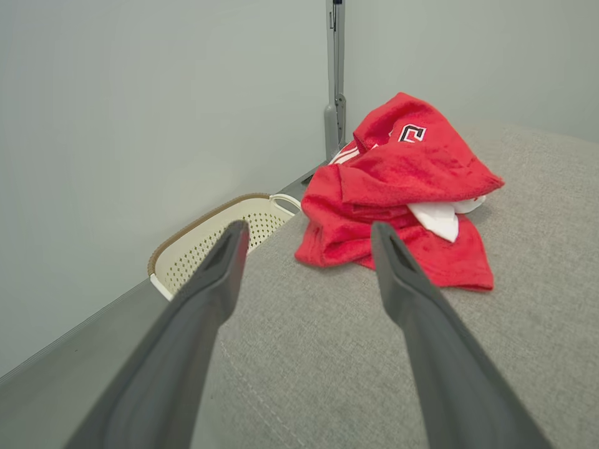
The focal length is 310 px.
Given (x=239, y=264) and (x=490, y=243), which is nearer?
(x=239, y=264)

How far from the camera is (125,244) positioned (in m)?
0.56

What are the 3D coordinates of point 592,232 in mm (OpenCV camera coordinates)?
(243, 7, 243)

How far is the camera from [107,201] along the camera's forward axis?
19.81 inches

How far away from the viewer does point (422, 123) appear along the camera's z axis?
0.951 ft

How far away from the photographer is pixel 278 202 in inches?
29.11

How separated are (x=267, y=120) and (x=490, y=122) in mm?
443

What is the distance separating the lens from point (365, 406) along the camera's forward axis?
18.5 centimetres

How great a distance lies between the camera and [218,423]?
0.722ft

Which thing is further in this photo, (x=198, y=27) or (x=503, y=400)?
(x=198, y=27)

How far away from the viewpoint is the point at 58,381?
49.4cm

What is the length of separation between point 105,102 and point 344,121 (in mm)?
689

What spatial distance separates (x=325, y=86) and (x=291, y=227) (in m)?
0.60

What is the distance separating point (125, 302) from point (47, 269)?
0.17m

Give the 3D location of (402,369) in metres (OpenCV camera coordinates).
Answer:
(0.065, 0.092, 0.193)

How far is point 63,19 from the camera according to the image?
36.8 cm

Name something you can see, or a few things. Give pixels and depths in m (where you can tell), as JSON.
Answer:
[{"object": "metal post", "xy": [334, 73]}, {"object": "garment", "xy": [400, 193], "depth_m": 0.244}]

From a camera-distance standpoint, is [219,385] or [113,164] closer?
[219,385]
